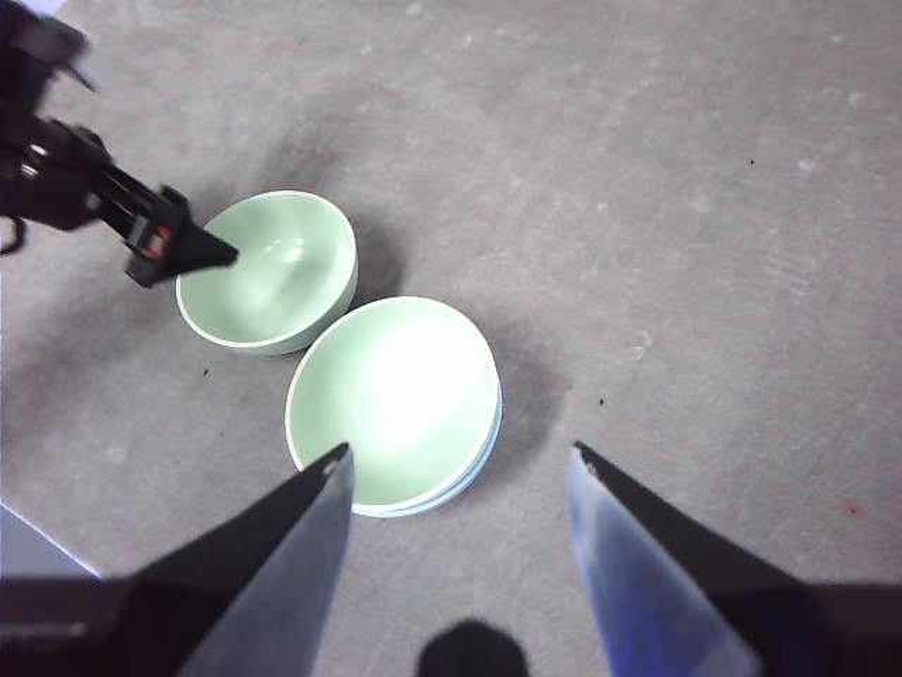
* **end effector lateral offset to the green bowl at pixel 268,303:** Left 15.4 centimetres.
* **end effector advance needed to reach the green bowl at pixel 268,303:** 36.8 centimetres.
